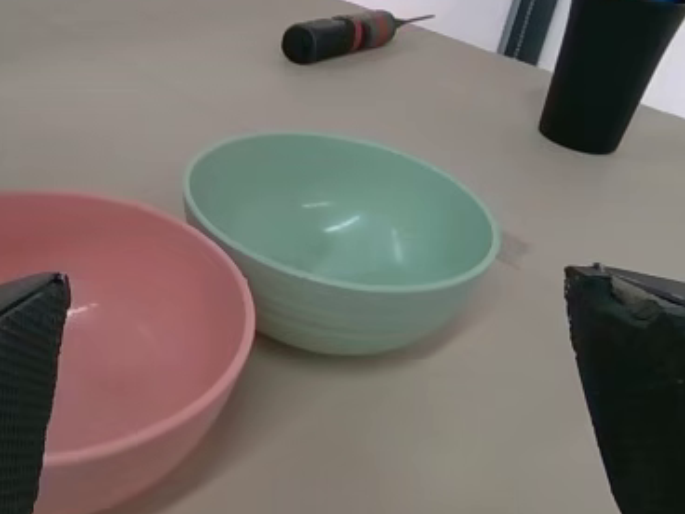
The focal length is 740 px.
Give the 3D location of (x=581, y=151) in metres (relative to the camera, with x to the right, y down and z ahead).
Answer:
(0.175, -0.079, 0.565)

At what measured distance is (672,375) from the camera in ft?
0.262

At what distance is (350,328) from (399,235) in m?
0.100

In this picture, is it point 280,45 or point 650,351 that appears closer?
point 650,351

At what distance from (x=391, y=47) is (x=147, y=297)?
500 millimetres

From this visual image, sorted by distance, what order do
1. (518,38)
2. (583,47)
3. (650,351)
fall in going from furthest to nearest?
(518,38)
(583,47)
(650,351)

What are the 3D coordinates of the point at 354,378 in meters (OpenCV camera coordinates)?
(0.004, 0.047, 0.293)

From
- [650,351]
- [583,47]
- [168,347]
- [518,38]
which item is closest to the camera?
[650,351]

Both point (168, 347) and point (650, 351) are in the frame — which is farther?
point (168, 347)

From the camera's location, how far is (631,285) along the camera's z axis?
9.2cm

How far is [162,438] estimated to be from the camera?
0.624 ft

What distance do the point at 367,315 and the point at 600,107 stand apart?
0.348 m

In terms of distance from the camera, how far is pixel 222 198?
0.327 metres

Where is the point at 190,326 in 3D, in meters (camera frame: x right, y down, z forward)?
(-0.055, 0.025, 0.263)

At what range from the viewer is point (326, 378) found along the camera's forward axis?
0.950ft

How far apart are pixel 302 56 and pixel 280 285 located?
0.399 metres

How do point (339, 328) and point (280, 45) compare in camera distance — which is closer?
point (339, 328)

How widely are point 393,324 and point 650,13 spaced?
1.113 feet

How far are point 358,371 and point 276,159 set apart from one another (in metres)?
0.110

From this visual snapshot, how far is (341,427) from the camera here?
0.270 meters

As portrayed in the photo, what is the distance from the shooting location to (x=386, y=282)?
1.110 feet

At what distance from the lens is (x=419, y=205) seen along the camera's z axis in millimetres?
360

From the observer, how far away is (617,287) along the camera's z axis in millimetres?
95
